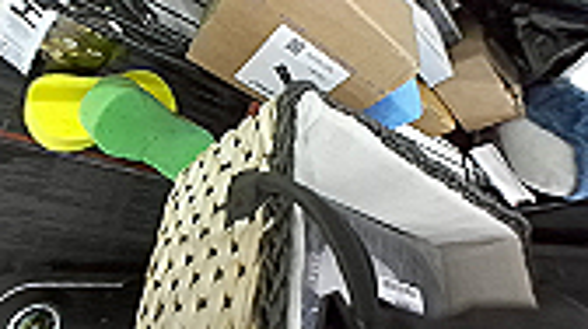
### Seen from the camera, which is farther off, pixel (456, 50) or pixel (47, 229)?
pixel (47, 229)

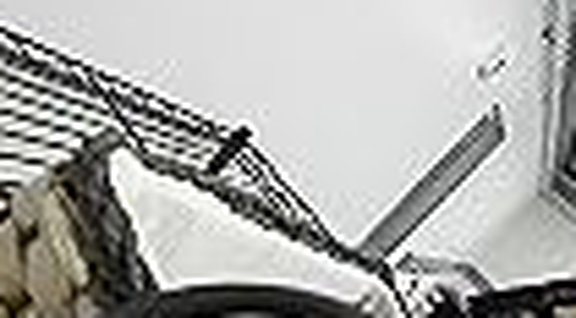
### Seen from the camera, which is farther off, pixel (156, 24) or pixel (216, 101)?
pixel (216, 101)

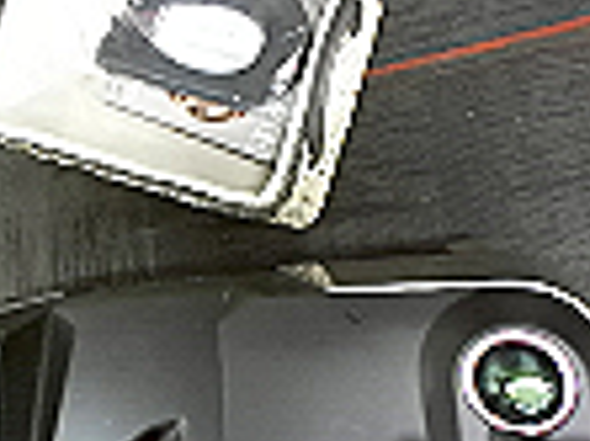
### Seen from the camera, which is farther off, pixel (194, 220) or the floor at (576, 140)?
pixel (194, 220)

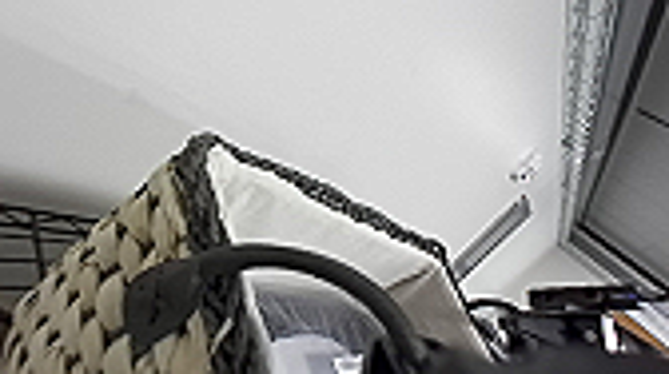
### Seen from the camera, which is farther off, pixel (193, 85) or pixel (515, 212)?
pixel (515, 212)

